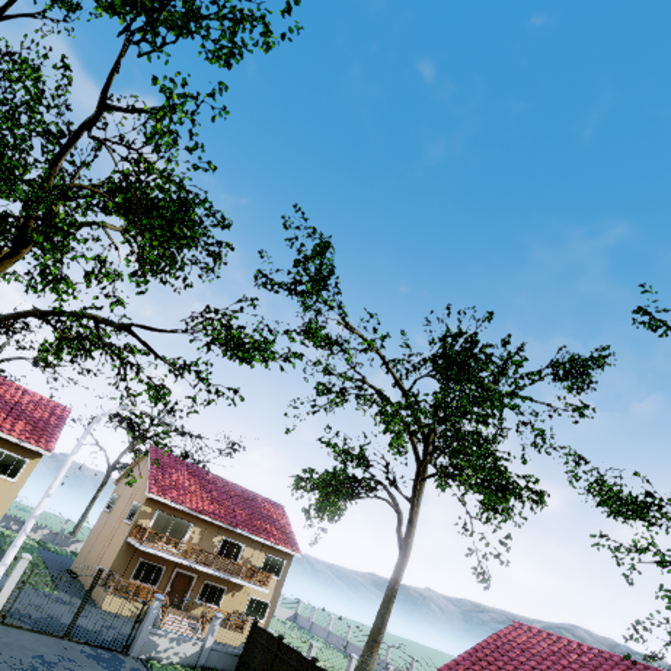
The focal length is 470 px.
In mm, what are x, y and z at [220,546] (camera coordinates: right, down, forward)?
(-8449, 15548, 35590)

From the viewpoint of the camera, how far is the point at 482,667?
2238cm

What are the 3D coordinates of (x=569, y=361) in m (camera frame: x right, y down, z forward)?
(21.63, 2.29, 42.35)

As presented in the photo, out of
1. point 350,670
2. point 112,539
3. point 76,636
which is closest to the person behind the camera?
point 76,636

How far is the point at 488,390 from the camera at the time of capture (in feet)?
118

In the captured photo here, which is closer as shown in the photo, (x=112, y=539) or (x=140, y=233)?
(x=140, y=233)

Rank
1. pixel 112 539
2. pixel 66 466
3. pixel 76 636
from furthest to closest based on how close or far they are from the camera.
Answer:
pixel 112 539, pixel 76 636, pixel 66 466

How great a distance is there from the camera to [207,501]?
36.5 m

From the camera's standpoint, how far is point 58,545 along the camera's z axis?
45571 mm

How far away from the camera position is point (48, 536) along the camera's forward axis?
45.2 m

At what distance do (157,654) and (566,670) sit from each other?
743 inches

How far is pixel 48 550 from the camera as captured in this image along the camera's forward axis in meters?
41.9

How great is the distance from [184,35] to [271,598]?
3771 centimetres

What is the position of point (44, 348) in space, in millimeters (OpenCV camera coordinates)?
(-12946, 512, 21223)

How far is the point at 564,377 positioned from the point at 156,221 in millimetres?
39454

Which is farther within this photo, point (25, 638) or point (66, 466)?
point (25, 638)

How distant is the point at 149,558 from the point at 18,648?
1494 centimetres

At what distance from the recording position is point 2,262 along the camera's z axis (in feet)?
60.3

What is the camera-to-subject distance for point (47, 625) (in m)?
22.3

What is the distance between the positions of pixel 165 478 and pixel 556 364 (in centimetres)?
3447

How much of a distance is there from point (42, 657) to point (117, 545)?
49.6ft

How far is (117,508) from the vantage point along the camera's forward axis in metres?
37.4

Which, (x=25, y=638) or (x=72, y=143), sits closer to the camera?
(x=72, y=143)
